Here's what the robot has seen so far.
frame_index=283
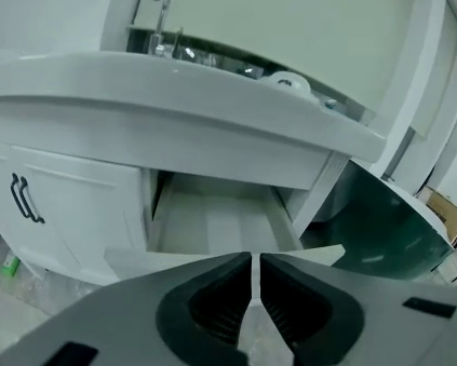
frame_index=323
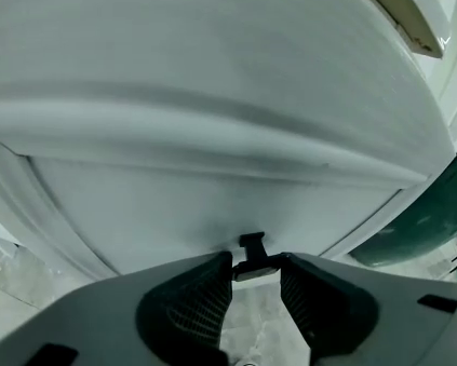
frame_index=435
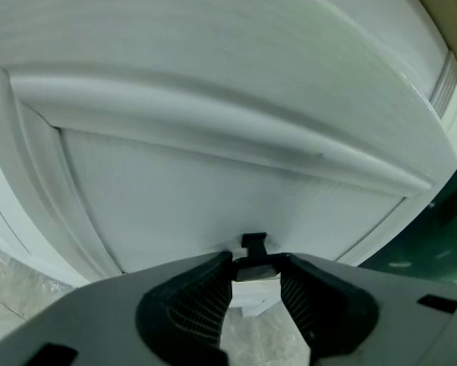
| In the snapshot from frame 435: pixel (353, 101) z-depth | 5.2 cm. |
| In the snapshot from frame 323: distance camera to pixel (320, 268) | 6.8 cm. |
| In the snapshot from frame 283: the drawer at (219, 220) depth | 35.3 cm. |
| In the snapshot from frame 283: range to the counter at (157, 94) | 13.8 cm. |
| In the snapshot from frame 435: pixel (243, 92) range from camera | 5.1 cm. |
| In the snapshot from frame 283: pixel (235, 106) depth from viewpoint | 15.0 cm. |
